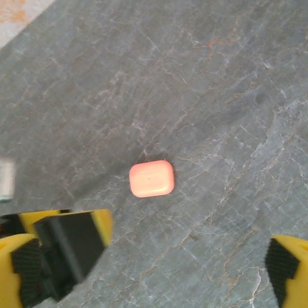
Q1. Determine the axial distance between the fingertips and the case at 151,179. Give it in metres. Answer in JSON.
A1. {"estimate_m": 0.205}

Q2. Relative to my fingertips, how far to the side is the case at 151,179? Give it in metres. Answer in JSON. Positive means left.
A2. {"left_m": 0.001}

